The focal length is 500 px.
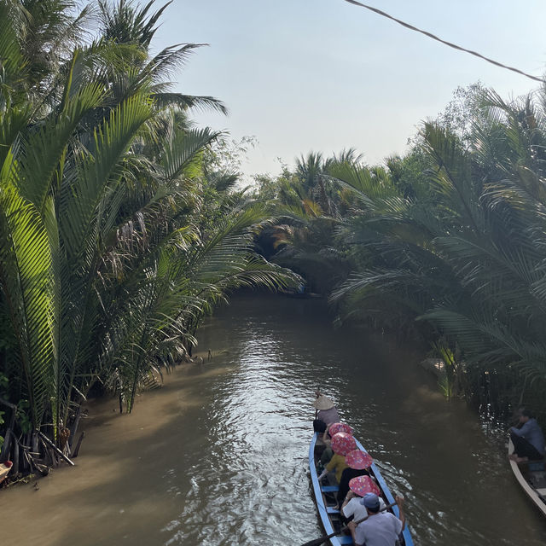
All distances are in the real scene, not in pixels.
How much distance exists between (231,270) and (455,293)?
14.9ft

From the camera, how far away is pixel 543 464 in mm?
7293

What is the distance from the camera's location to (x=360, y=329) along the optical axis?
777 inches

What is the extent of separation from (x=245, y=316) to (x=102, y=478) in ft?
50.7

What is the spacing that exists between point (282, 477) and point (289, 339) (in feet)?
34.2

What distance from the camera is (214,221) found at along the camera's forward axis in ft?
51.8

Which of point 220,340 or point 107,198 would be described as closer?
point 107,198

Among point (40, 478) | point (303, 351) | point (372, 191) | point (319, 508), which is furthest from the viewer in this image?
point (303, 351)

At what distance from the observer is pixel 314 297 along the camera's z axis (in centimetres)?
2828

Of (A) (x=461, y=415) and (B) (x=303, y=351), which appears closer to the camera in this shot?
(A) (x=461, y=415)

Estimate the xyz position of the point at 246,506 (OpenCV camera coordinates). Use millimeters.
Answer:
(-385, 3343, 7141)

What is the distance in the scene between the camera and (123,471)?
8.19 m

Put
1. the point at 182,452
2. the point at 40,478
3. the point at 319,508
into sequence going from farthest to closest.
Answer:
the point at 182,452, the point at 40,478, the point at 319,508

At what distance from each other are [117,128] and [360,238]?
626cm

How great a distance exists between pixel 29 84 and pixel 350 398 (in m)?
9.50

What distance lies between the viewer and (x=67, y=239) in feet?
24.0

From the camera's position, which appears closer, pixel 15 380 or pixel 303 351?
pixel 15 380

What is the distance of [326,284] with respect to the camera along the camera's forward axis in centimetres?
2688

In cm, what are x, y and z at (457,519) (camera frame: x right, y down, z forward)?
(249, 333, 671)

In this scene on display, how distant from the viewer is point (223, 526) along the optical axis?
666 centimetres

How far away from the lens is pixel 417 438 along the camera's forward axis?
9438 mm

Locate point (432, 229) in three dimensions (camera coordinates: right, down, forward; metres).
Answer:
(3.03, -0.82, 9.45)

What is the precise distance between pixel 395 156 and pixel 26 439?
18.0 meters
